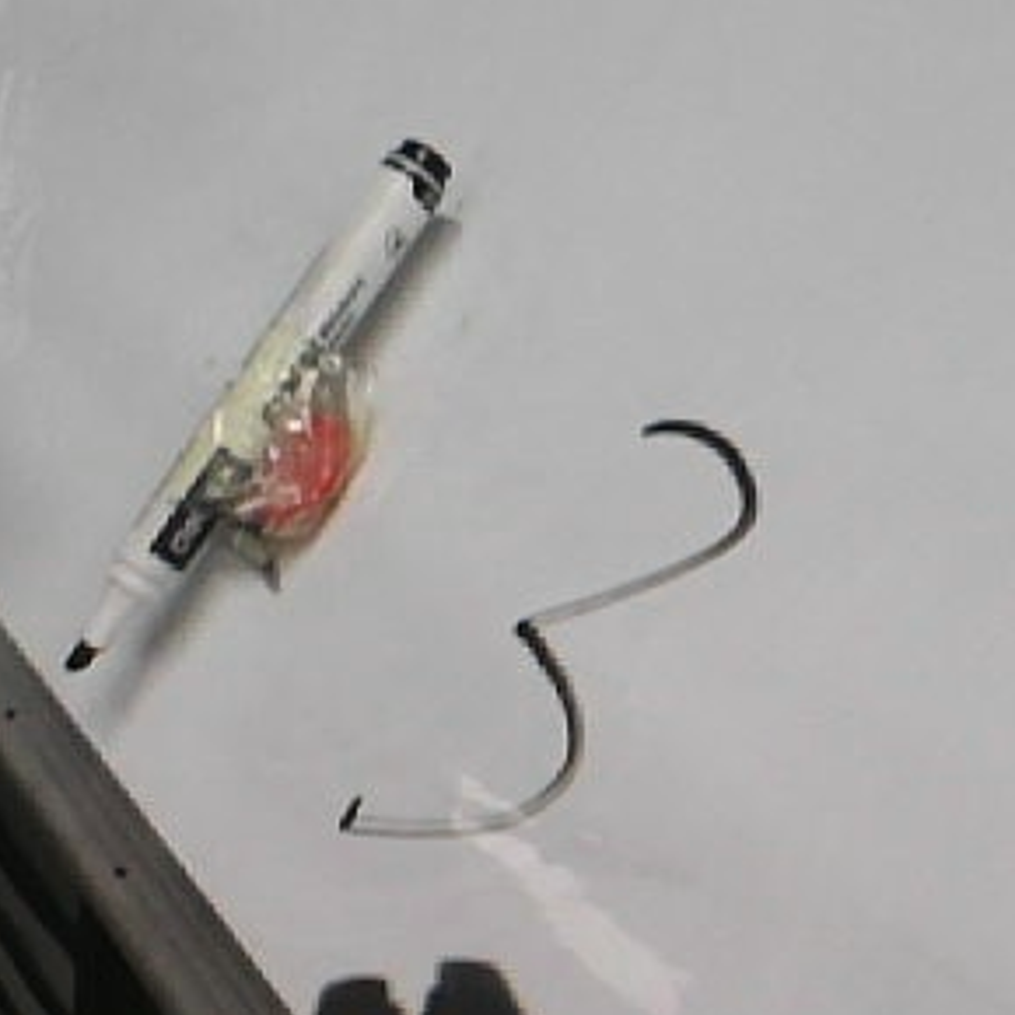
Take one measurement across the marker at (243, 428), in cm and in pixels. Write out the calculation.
Physical size ≈ 13.5 cm
Edges: (75, 671), (434, 153)
Size in the image = √((434 - 75)² + (671 - 153)²) = 630 px
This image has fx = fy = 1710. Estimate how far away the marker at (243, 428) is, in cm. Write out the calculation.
Distance from the camera = focal length · physical size / size in the image = 1710 · 13.5 / 630 = 36.6 cm
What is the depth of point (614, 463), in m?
0.33
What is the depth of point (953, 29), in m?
0.32
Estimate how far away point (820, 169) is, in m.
0.33
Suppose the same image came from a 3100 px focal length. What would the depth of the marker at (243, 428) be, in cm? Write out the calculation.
Distance from the camera = focal length · physical size / size in the image = 3100 · 13.5 / 630 = 66.4 cm
